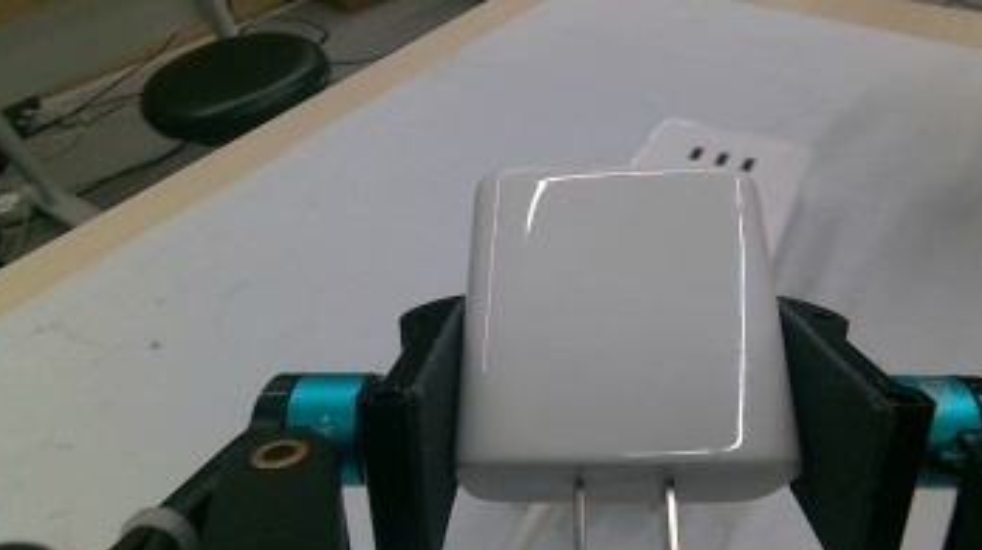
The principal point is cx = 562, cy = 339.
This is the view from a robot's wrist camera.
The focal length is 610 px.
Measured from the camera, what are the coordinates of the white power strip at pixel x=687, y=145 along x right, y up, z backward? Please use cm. (6.9, 10.6, -33.6)
